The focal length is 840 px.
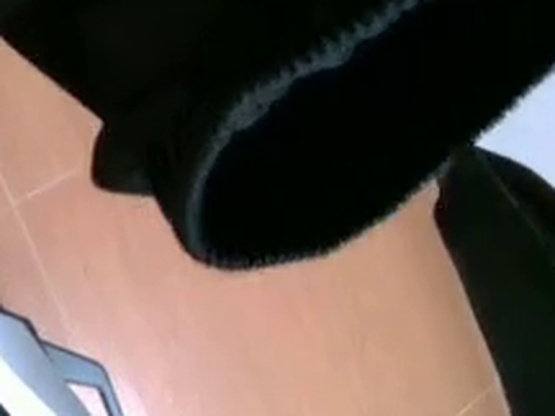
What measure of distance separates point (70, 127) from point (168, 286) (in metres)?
0.305

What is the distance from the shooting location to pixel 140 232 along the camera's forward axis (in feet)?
4.364

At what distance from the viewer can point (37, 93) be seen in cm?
121.4

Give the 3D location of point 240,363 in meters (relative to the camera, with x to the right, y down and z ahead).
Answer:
(-0.067, 0.261, 1.452)

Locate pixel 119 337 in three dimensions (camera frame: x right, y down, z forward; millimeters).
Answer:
(-248, 202, 1309)

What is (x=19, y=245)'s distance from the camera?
1.202m

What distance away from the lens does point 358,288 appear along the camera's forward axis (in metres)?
1.614

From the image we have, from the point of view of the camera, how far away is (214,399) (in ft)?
4.655

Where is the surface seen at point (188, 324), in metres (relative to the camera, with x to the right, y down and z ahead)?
(-0.147, 0.189, 1.388)

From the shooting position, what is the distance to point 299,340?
1531 mm

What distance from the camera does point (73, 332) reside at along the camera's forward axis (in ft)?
4.128

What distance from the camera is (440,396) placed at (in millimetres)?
1747

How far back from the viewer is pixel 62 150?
49.06 inches
